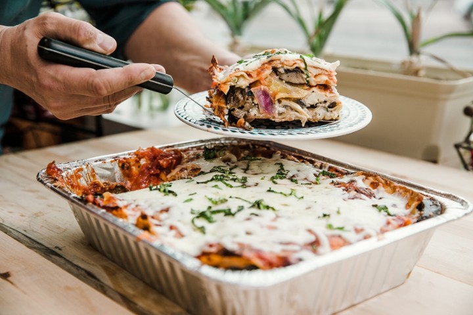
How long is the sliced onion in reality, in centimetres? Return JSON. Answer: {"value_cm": 2.9}
